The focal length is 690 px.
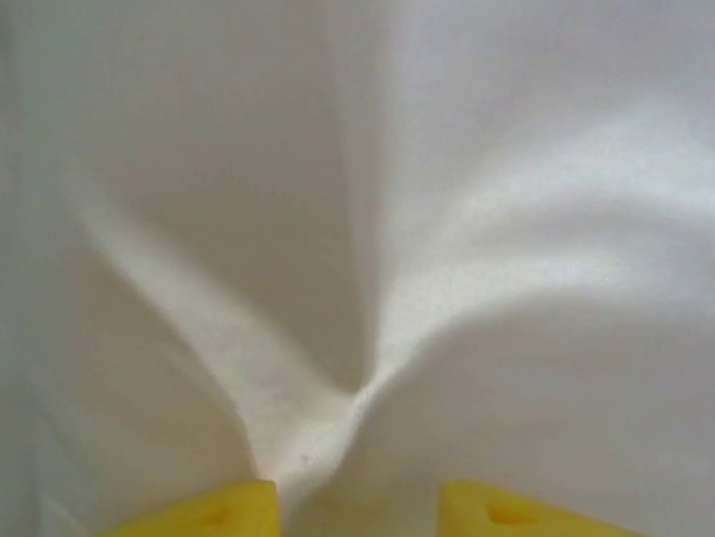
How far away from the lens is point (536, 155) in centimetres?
13.7

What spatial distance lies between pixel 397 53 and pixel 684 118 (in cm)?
6.8

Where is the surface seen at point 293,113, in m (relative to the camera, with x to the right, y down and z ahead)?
(-0.012, -0.028, 0.125)

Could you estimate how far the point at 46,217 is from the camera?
10.8 centimetres

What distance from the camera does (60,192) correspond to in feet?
0.357

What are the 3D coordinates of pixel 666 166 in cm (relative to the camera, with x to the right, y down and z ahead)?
(6.6, -2.2, 14.7)

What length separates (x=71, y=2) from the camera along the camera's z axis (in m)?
0.112

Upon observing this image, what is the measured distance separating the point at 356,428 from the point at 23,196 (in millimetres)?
66

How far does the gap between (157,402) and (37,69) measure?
5.7cm

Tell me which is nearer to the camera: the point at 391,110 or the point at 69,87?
the point at 69,87

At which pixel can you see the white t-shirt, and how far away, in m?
[539,183], 0.136 m

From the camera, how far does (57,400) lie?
0.106 meters

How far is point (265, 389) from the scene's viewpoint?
4.55 inches

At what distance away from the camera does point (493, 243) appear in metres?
0.132

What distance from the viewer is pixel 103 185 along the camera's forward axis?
111mm

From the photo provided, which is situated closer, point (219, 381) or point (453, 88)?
point (219, 381)

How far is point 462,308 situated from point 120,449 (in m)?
0.063
